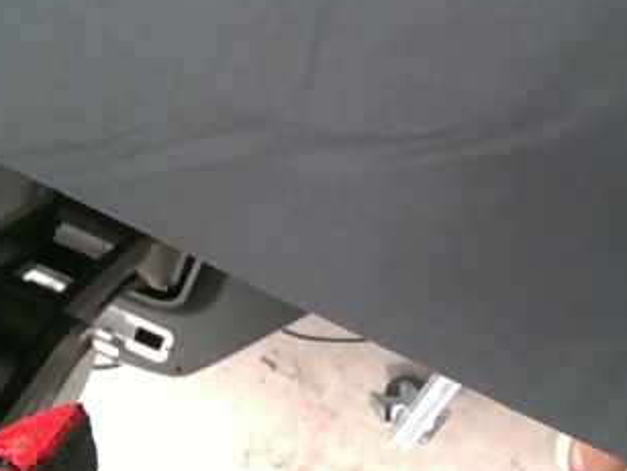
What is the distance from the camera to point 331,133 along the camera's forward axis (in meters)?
0.254

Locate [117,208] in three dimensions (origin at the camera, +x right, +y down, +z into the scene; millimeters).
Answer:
(-66, -9, 279)

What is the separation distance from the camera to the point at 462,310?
0.275 meters

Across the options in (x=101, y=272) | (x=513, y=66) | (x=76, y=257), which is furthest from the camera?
(x=76, y=257)

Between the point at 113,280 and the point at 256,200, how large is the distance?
456 millimetres

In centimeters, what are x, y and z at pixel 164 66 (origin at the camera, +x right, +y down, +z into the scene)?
(-4.6, -5.4, 25.4)

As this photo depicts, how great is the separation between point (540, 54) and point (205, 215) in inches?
4.86

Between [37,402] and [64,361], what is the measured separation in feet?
0.102

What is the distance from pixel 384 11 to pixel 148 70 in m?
0.078

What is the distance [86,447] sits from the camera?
96 millimetres

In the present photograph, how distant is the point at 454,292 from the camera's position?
0.892 feet

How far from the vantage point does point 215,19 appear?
244 mm

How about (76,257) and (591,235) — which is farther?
(76,257)

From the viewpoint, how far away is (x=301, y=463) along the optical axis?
4.469ft

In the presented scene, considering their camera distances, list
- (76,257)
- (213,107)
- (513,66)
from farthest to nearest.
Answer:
(76,257)
(213,107)
(513,66)

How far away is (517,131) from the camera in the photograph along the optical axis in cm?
24.2

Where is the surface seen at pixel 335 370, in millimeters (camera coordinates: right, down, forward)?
(39, 219, 1285)

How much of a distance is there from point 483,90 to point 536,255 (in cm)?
6.1

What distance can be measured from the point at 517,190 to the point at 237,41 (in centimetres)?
10.1

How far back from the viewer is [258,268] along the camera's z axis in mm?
281

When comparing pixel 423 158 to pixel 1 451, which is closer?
pixel 1 451

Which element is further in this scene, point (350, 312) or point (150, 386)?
point (150, 386)

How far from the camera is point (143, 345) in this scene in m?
0.991
